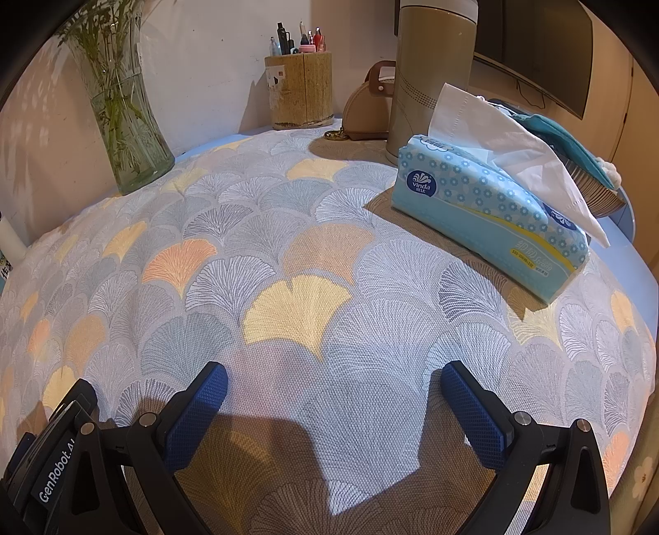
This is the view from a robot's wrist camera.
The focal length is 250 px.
- farthest of the spot at pixel (276, 94) and the tissue pack at (486, 224): The spot at pixel (276, 94).
- camera range to the cloth at (288, 254): 15.1 cm.
- straight-line distance the spot at pixel (272, 398) to the tissue pack at (486, 224): 14.5 cm.
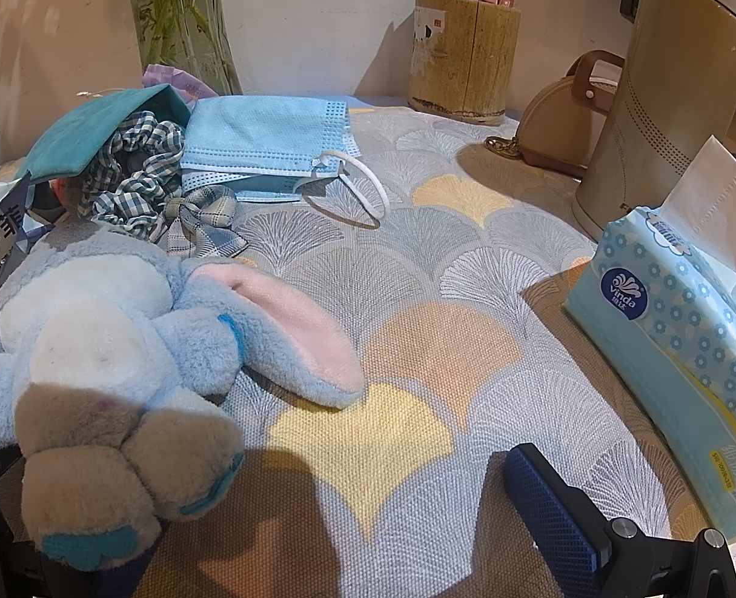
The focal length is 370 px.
- farthest of the pen holder at (462, 57) and the spot at pixel (443, 211): The pen holder at (462, 57).
- camera range to the checked scrunchie at (135, 166): 16.2 cm.
- straight-line distance the checked scrunchie at (135, 166) to the blue face mask at (268, 148): 7.6 cm.
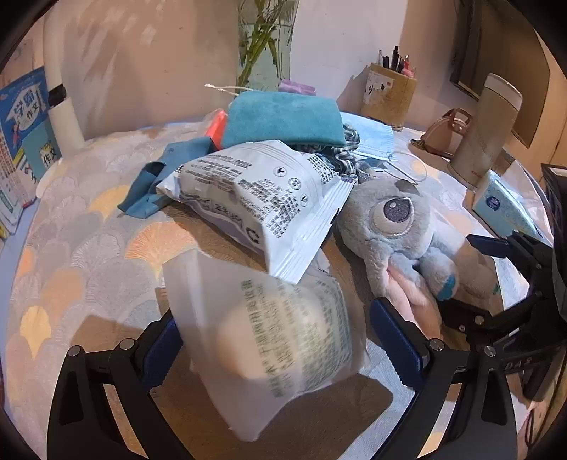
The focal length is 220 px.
- farthest of the white printed pack at (262, 198) and the teal towel at (284, 120): The teal towel.
- camera range to the spot at pixel (433, 118): 39.7 cm.
- straight-line distance the spot at pixel (249, 95) to the teal towel at (284, 120): 5.1 cm.
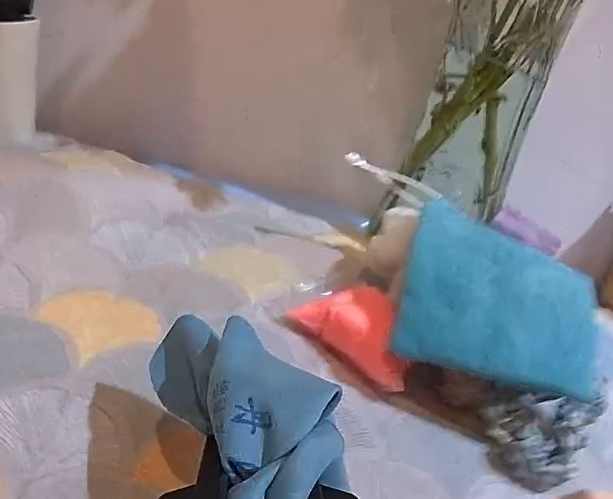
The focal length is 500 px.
- farthest of the blue cloth at (241, 421) and the teal towel at (497, 307): The teal towel.
- camera range to the spot at pixel (158, 244): 25.4 cm.
- straight-line distance the vase at (497, 47) to the teal towel at (497, 307): 18.3 cm.
